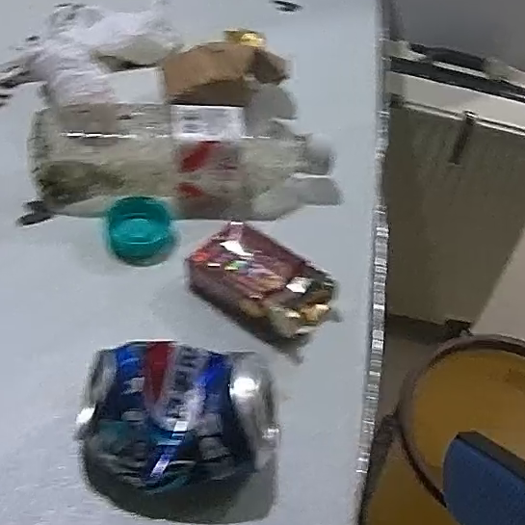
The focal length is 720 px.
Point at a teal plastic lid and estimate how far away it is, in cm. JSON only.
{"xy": [141, 230], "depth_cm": 51.0}
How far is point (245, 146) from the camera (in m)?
0.511
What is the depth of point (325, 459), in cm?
39.9
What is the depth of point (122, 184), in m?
0.523
